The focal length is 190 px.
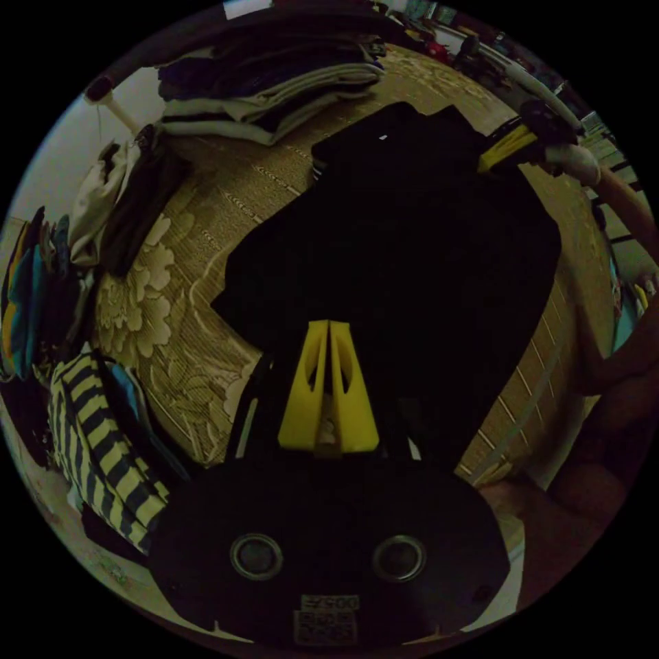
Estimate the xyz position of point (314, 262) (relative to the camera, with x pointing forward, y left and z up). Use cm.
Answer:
(17.7, 1.8, 7.0)

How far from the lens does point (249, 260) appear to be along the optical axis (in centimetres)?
17.5

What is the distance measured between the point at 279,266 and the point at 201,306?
0.328ft

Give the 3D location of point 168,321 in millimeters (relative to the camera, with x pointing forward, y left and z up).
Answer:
(182, 199, 17)

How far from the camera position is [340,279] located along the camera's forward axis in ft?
0.601

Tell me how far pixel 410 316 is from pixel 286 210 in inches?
6.62

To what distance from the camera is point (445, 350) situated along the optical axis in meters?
0.186

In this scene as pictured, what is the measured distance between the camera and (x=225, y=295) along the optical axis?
177 mm

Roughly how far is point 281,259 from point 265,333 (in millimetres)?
74

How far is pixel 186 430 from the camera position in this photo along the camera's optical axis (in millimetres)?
190

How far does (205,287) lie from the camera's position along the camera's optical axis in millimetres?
181

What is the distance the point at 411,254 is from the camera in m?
0.177

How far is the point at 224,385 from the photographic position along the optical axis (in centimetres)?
18.8

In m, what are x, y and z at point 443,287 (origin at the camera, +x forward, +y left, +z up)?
(0.181, -0.116, 0.051)

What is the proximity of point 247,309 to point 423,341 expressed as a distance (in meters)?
0.179

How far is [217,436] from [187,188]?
1.102ft

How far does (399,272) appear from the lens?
18.4 cm

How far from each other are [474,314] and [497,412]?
15.9 cm
